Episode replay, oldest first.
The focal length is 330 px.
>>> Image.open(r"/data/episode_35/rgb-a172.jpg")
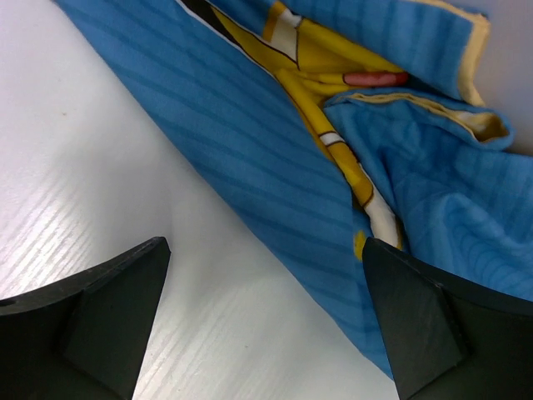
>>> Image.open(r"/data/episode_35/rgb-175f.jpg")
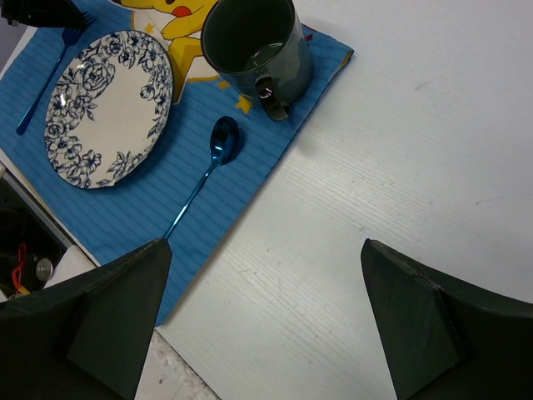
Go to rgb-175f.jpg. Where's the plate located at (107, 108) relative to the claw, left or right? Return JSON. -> {"answer": "left"}
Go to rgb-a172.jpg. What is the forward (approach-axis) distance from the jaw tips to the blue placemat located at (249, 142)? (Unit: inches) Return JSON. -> {"answer_in": 1.3}
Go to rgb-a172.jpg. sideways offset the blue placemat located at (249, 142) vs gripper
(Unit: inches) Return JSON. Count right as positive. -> {"right_in": -0.3}
